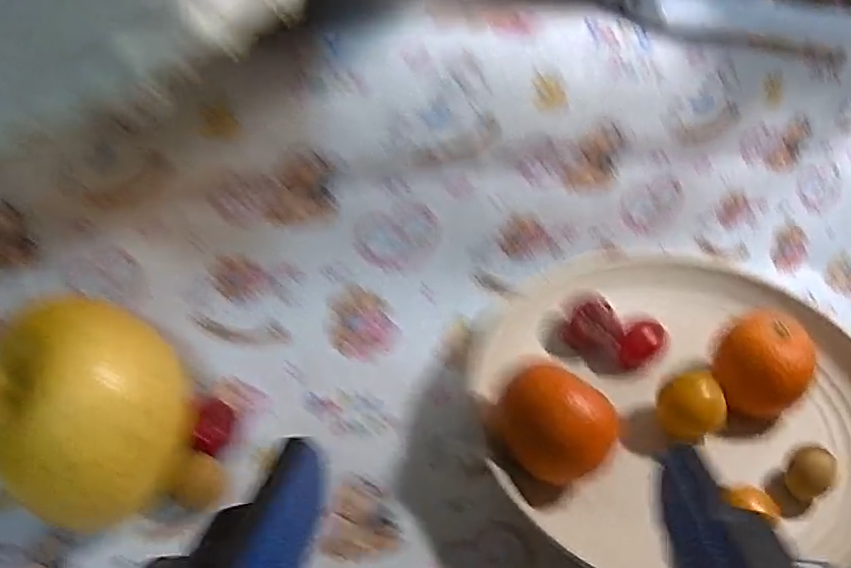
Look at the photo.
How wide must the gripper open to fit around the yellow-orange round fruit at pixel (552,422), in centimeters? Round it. around 4 centimetres
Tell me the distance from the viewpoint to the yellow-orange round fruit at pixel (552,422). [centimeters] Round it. around 21 centimetres
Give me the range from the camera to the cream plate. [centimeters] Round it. around 22 centimetres
